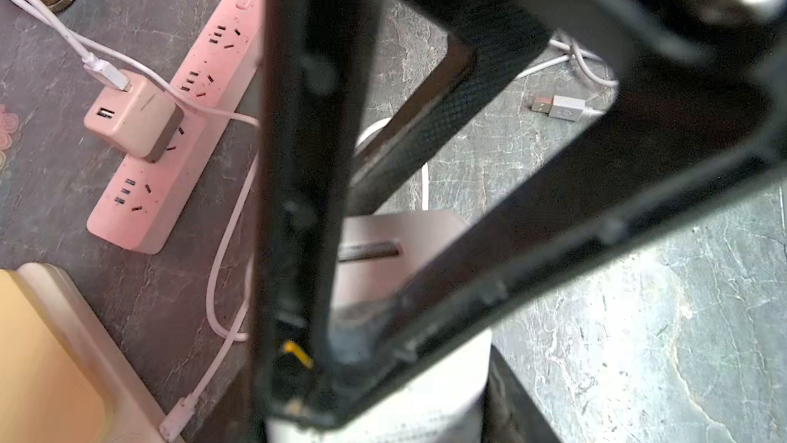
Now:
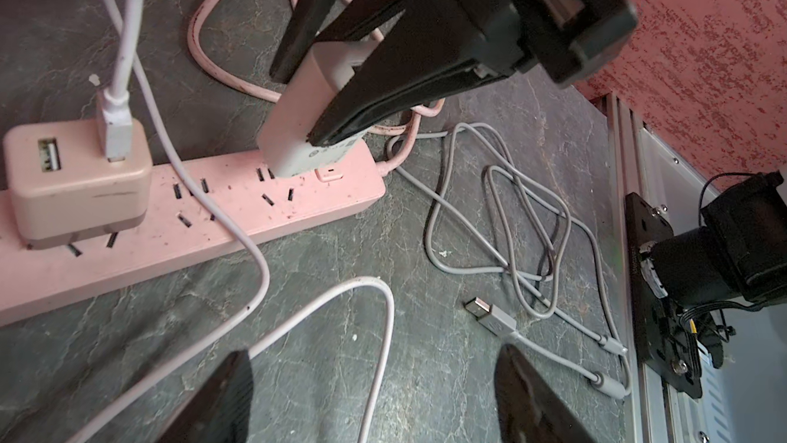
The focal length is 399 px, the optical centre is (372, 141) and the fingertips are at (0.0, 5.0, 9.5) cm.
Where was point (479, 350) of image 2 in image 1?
[554, 139]
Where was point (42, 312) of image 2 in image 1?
[194, 184]
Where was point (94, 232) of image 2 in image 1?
[169, 133]
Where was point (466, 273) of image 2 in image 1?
[526, 76]
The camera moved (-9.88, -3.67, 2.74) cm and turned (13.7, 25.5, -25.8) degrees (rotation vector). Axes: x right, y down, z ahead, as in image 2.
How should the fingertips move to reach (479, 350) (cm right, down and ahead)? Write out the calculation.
Match in image 1: (554, 139)
Lens distortion: small
Corrected for the turn = (554, 139) rotated by (-13.7, -25.5, 25.8) degrees = (336, 269)
Shift in x = 336 - 479 = -143 px
Pixels from centre = 336 - 372 = -36 px
Depth = (focal length * move right - pixels from centre * move ahead) / shift = (399 * (-9.88) - (-36) * 2.74) / (-143) = (-3942.12 - (-98.64)) / (-143) = -3843.48 / (-143) = 26.9 cm
Right of the camera ≈ 7.2 cm
Down from the camera ≈ 13.2 cm
Offset = (right, down, depth) - fingertips = (7.2, 13.2, 26.9) - (0.0, 5.0, 9.5) = (7.2, 8.2, 17.4) cm
Would the fingertips close on that exact spot? no
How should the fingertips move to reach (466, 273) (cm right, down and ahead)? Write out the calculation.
Match in image 1: (526, 76)
Lens distortion: small
Corrected for the turn = (526, 76) rotated by (-13.7, -25.5, 25.8) degrees = (337, 202)
Shift in x = 337 - 466 = -129 px
Pixels from centre = 337 - 372 = -35 px
Depth = (focal length * move right - pixels from centre * move ahead) / shift = (399 * (-9.88) - (-35) * 2.74) / (-129) = (-3942.12 - (-95.9)) / (-129) = -3846.22 / (-129) = 29.8 cm
Right of the camera ≈ 7.0 cm
Down from the camera ≈ 9.2 cm
Offset = (right, down, depth) - fingertips = (7.0, 9.2, 29.8) - (0.0, 5.0, 9.5) = (7.0, 4.2, 20.3) cm
Would the fingertips close on that exact spot? no
